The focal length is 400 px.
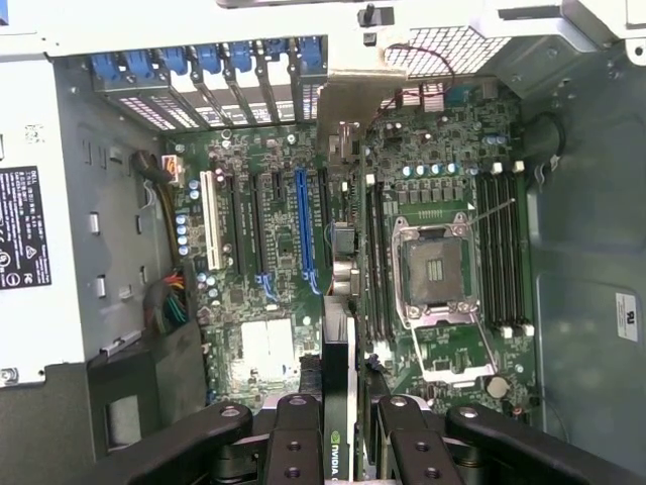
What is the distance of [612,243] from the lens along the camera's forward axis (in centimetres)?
26.3

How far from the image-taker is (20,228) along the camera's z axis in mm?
210

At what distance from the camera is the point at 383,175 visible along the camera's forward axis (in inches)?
14.16

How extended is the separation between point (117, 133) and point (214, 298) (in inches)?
6.22

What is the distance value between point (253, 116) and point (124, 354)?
0.681ft

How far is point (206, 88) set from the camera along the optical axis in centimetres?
26.0

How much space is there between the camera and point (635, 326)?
250mm

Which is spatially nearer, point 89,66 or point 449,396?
point 89,66

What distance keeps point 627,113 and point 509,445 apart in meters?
0.24

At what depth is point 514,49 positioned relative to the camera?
268mm

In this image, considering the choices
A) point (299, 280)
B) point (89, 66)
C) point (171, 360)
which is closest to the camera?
point (89, 66)

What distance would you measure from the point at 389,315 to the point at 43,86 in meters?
0.30

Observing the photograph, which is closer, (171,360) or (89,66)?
(89,66)

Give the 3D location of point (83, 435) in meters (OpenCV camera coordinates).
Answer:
(-0.131, 0.103, 0.215)

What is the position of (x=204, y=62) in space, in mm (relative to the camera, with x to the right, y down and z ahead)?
(-70, -110, 235)

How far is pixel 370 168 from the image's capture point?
1.183ft

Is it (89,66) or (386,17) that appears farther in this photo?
(89,66)

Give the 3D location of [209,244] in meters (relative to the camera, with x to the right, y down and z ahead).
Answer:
(-0.099, -0.003, 0.347)

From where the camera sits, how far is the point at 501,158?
36.2 cm

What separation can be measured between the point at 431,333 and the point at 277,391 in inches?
5.97

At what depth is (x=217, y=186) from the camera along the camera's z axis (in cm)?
35.4

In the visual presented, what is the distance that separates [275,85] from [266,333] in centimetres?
21.0

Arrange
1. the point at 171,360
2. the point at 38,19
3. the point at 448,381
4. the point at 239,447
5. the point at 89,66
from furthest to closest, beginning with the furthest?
the point at 448,381 → the point at 171,360 → the point at 89,66 → the point at 38,19 → the point at 239,447
